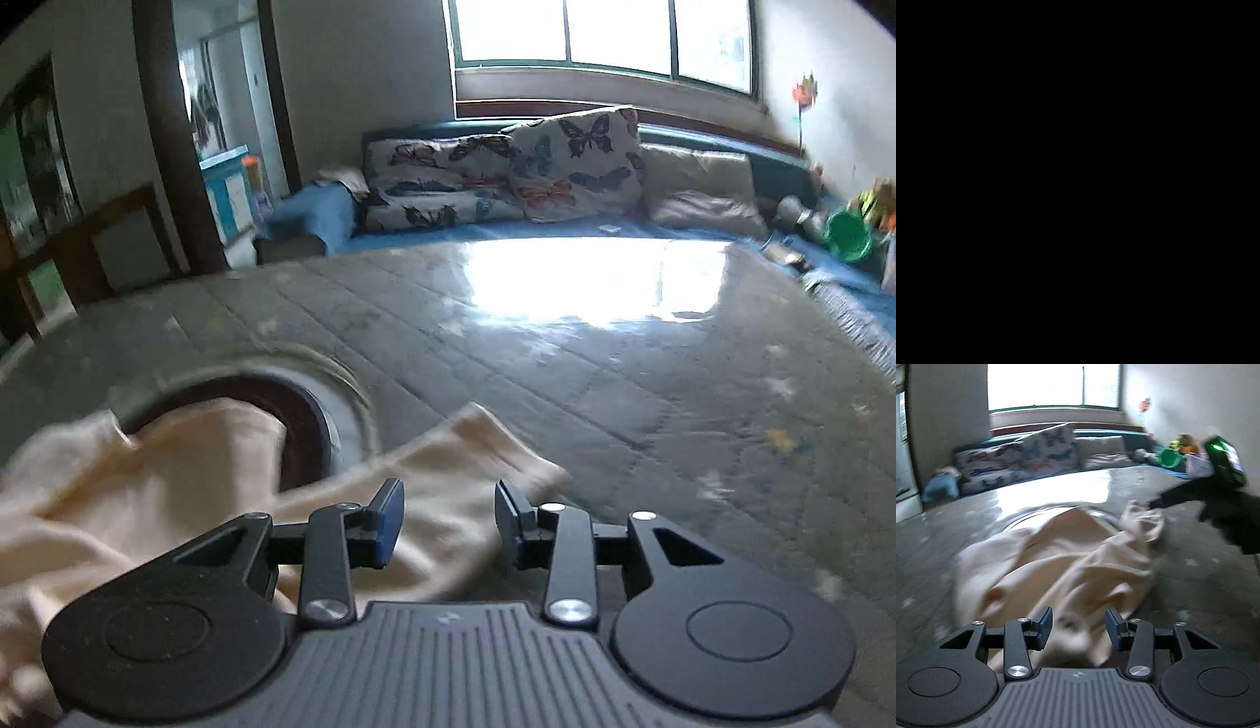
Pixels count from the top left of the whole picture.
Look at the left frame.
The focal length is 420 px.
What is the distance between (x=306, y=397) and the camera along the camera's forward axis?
0.281 metres

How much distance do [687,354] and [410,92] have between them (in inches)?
70.20

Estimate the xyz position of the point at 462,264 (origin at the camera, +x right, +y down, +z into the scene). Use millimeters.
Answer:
(13, -130, 424)

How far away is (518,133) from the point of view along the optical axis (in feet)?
4.544

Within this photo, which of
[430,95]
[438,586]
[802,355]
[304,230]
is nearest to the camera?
[438,586]

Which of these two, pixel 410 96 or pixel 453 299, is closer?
pixel 453 299

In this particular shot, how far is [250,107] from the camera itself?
9.831ft

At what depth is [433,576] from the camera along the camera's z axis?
159 millimetres

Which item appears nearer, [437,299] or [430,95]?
[437,299]

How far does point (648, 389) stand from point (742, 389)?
7.9cm

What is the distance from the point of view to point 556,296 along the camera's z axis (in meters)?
0.358

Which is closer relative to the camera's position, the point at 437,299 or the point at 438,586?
the point at 438,586

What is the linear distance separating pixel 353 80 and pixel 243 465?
1884 millimetres

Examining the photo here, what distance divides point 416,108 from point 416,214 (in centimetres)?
61.8

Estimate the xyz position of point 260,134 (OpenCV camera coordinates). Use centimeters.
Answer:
(-187.2, -250.4, 321.4)

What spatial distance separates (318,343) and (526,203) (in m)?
1.358

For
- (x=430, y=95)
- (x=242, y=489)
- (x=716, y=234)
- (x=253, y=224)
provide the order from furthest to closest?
(x=253, y=224), (x=430, y=95), (x=716, y=234), (x=242, y=489)

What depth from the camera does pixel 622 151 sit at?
1.368 meters

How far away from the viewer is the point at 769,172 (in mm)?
1332

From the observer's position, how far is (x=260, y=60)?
9.234 feet

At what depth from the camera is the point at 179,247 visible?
1970 millimetres

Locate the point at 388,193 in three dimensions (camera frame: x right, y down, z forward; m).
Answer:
(-0.233, -0.744, 1.456)

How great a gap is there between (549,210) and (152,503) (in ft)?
5.061
